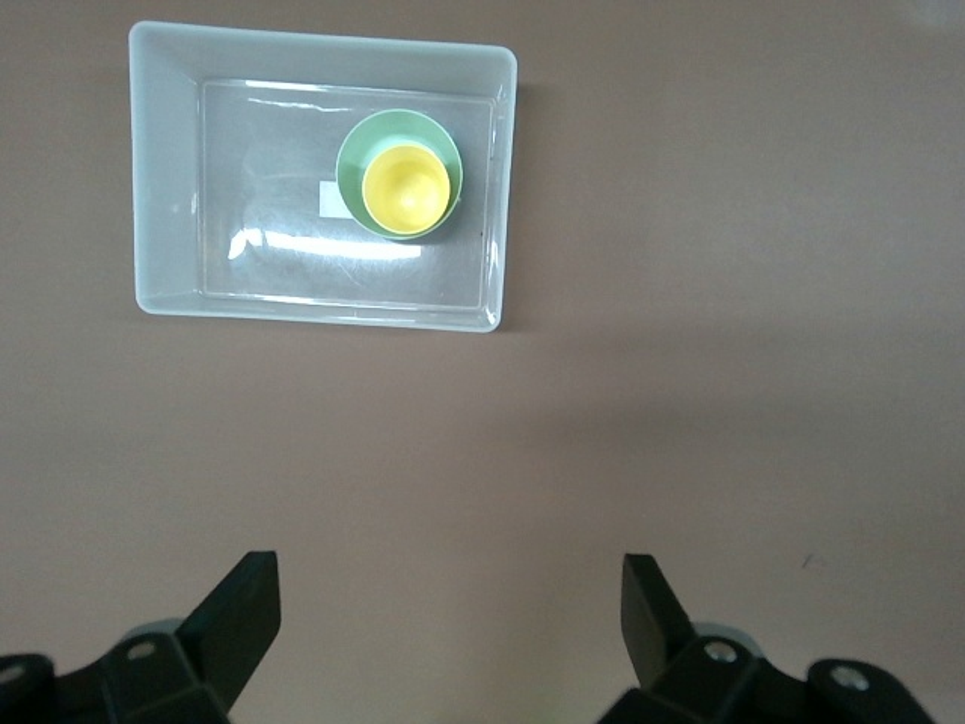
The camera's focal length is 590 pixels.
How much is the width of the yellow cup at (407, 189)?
About 8.4 centimeters.
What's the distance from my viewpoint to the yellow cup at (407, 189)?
Estimated at 56.5 centimeters.
